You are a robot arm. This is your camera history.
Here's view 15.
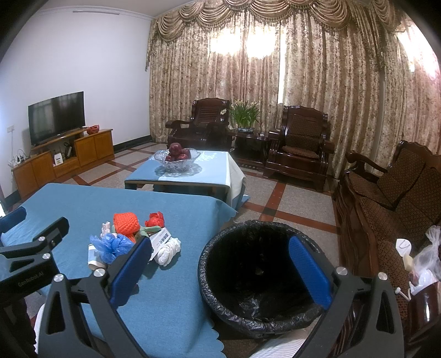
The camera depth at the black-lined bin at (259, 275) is 21 in.
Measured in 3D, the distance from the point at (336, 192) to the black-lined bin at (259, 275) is 64 in.
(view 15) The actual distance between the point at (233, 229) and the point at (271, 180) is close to 68 in.
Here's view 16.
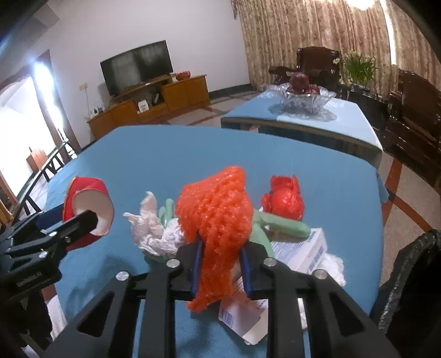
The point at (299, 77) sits 18 in from the camera.
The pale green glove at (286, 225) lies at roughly 6 in from the camera.
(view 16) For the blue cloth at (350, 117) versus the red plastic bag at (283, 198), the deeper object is the blue cloth.
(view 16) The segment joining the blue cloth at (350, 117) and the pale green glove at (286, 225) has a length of 24 in.
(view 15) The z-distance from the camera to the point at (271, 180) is 82 in.
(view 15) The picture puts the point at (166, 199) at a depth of 26 in.
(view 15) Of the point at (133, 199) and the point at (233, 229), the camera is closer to the point at (233, 229).
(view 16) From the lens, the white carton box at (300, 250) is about 5 in away.
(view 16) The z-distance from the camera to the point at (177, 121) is 92 in.
